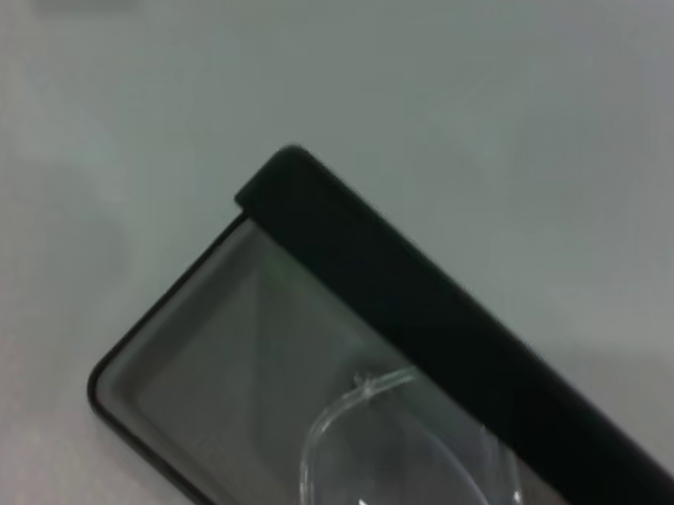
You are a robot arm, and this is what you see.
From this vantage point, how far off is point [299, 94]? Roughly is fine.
26 centimeters
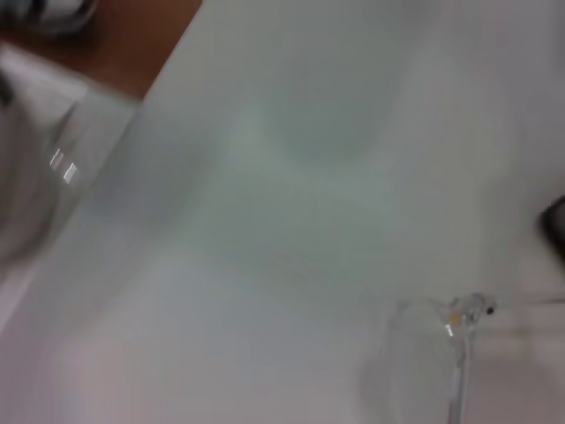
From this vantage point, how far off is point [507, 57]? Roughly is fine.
33 centimeters
